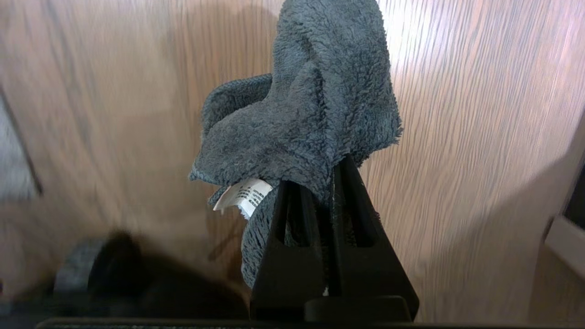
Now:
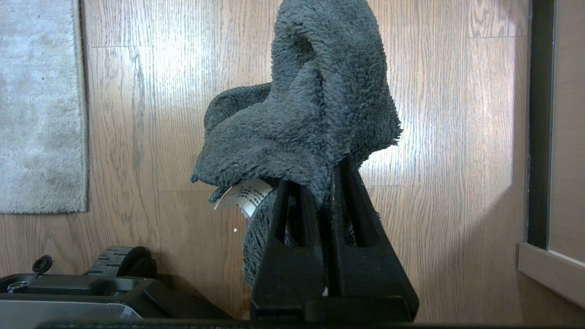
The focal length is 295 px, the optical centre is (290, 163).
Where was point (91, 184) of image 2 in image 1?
[35, 163]
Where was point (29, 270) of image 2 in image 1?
out of view
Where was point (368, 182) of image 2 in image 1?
[384, 157]
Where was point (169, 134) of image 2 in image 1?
[119, 97]
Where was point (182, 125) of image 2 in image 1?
[133, 85]
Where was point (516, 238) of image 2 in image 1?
[552, 210]
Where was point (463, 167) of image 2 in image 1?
[509, 131]
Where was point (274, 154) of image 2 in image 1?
moved
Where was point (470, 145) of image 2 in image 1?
[525, 104]
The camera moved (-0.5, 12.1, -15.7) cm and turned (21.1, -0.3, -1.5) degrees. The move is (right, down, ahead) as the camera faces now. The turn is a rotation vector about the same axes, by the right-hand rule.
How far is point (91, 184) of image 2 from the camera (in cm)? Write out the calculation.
Same point in image 1: (35, 163)
Lens distortion: small
Without the rotation = (35, 163) rotated by (-21.1, 0.3, 1.5) degrees = (19, 269)
Shift in y = 269 − 184 = 85 px
Pixels from centre = 269 − 163 = 106 px
Depth = (focal length × move down − pixels from centre × move ahead) / shift = (295 × 12.1 − 106 × (-15.7)) / 85 = (3569.5 − (-1664.2)) / 85 = 5233.7 / 85 = 61.6 cm
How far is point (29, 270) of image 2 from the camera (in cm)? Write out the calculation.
Same point in image 1: out of view, so can't triangulate
Depth ≈ 62.5 cm
